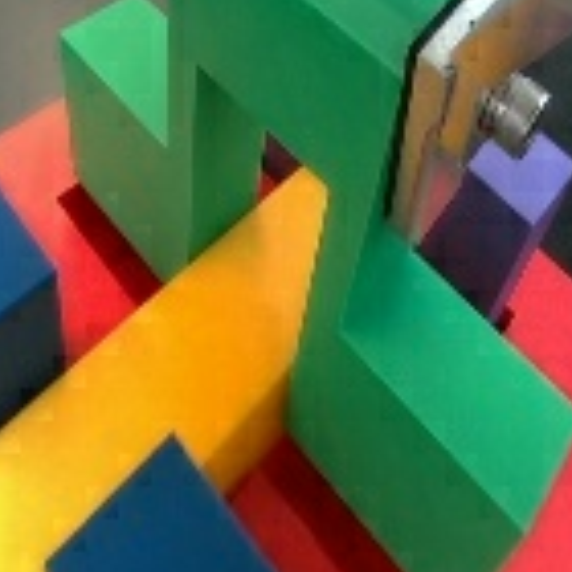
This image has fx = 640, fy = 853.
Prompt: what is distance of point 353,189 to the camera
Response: 12.2cm.

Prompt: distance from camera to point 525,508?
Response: 13.0cm.

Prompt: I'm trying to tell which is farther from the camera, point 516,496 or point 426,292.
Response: Point 426,292.

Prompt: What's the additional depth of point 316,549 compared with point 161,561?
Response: 6.5cm.

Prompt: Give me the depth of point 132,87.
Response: 17.4cm.

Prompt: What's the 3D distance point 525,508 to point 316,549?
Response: 6.7cm.

